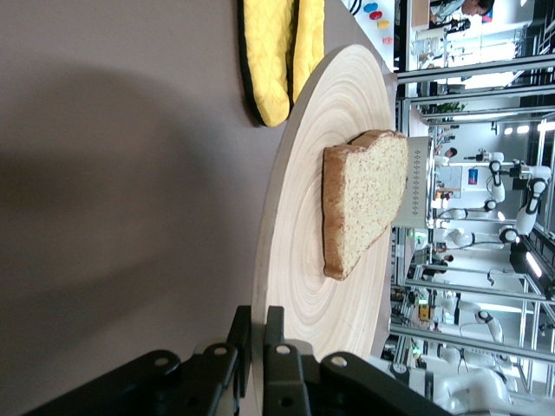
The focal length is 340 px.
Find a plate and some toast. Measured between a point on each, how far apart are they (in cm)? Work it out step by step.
Plate: at (313, 286), depth ≈ 24.5 cm
Toast: at (365, 203), depth ≈ 26.6 cm
Offset across the image ≈ 7.5 cm
Depth offset = 26.6 - 24.5 = 2.1 cm
Straight-line distance = √(offset across the image² + depth offset²) = √(7.5² + 2.1²) = 7.8 cm
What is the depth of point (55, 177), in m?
0.199
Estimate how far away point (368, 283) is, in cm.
34.5
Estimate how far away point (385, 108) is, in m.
0.310
